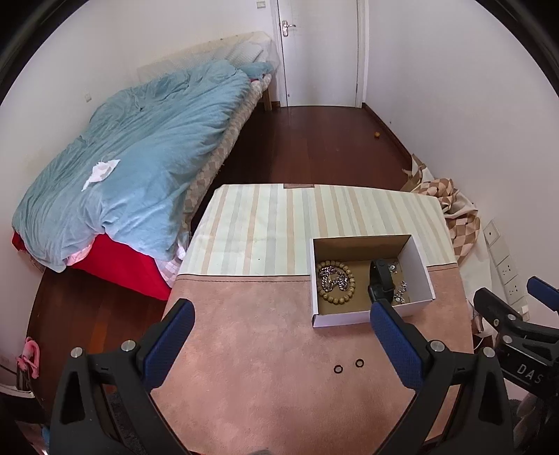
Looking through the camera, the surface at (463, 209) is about 24.6 inches away.
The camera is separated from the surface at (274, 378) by 10.4 inches.
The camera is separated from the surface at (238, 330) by 12.4 inches.
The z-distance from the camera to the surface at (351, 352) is 10.9 inches.
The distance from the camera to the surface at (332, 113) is 76.2 inches.
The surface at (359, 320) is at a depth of 11.2 inches.
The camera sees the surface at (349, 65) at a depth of 64.6 inches.
